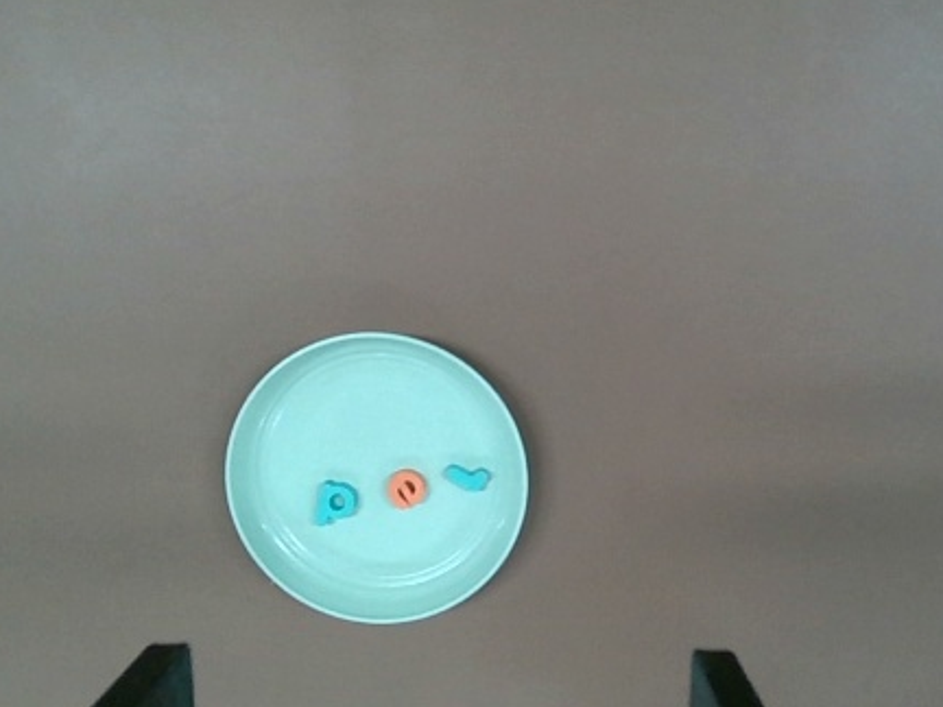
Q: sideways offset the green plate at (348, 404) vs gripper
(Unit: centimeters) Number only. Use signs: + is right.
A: -9.0
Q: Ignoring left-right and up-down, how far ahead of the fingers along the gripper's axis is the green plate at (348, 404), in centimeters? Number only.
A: 40.0
